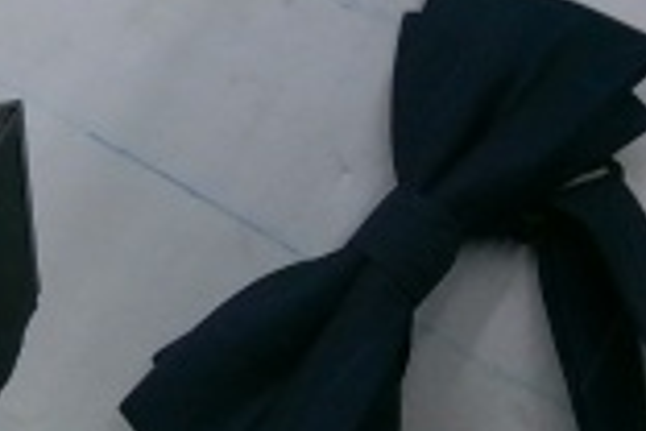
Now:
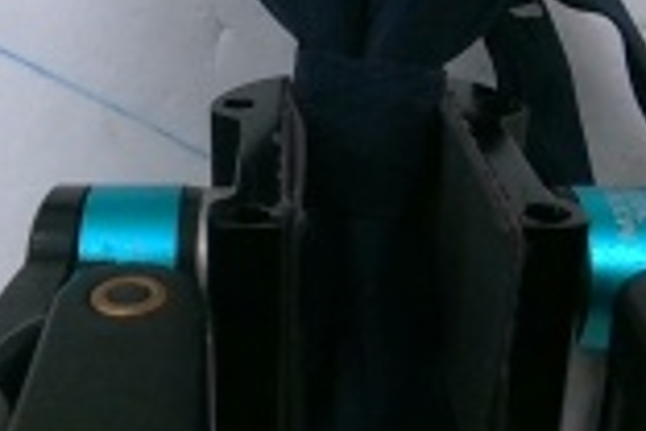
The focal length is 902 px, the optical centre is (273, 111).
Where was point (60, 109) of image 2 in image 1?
[204, 224]
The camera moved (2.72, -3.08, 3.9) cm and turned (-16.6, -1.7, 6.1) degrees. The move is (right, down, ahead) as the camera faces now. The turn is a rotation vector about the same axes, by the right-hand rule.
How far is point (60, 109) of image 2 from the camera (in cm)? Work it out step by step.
In image 1: (204, 224)
Lens distortion: small
With the camera's turn undone = (204, 224) rotated by (16.6, 1.7, -6.1) degrees = (229, -33)
Shift in x = 229 - 60 = 169 px
Pixels from centre = 229 - 273 = -44 px
Depth = (focal length * move right - pixels from centre * move ahead) / shift = (902 * 2.72 - (-44) * 3.9) / 169 = (2453.44 - (-171.6)) / 169 = 2625.04 / 169 = 15.5 cm
